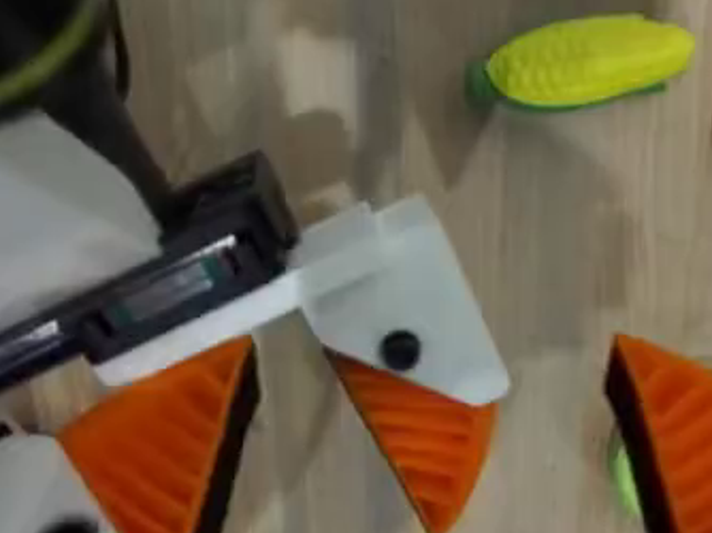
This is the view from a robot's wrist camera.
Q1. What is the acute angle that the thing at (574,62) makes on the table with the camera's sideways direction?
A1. 7°

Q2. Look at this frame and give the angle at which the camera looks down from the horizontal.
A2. 71°

